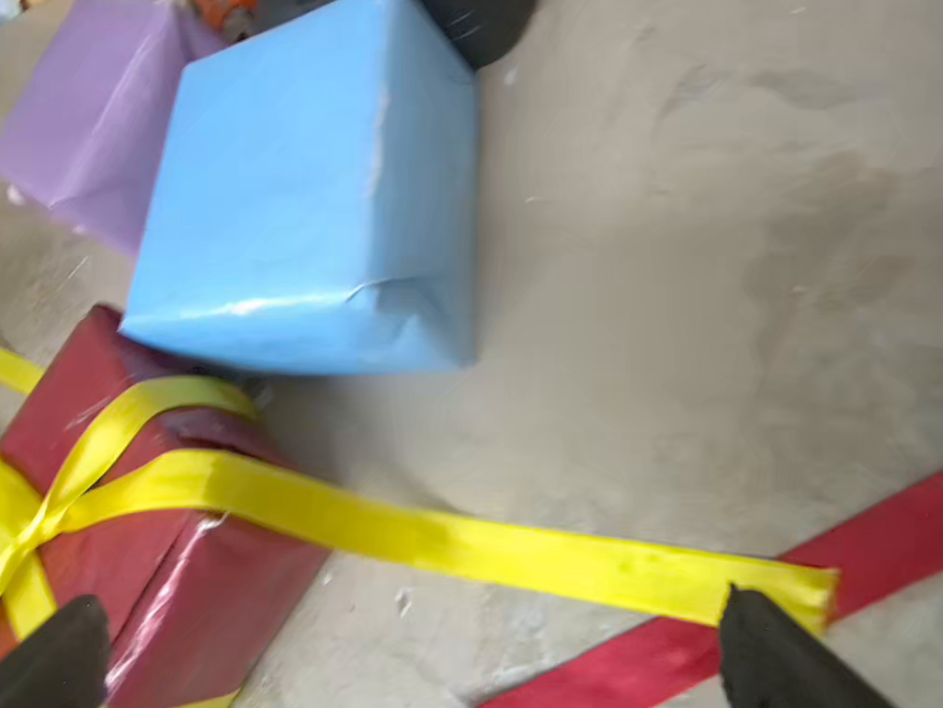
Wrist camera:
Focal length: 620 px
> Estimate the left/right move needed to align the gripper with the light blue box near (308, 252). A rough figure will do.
left by 4 cm
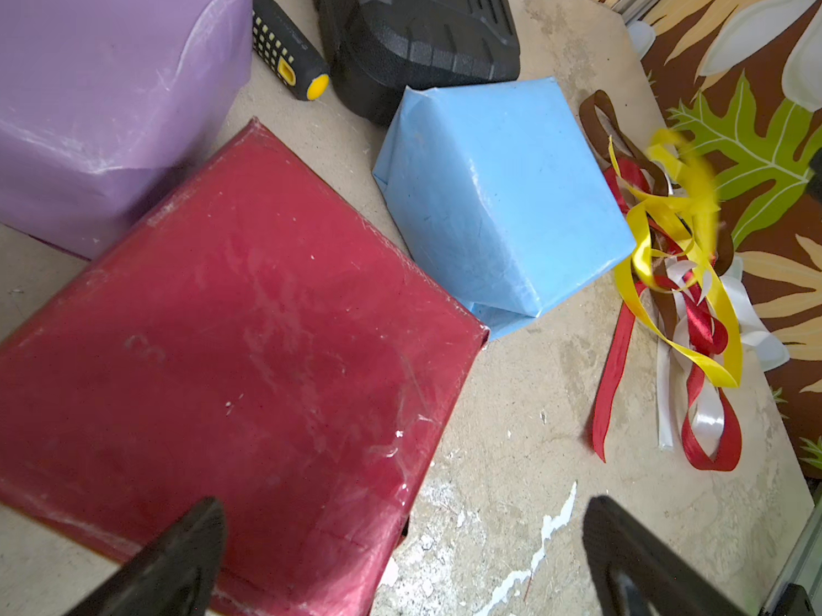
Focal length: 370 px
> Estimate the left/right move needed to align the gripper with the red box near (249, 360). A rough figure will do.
left by 5 cm
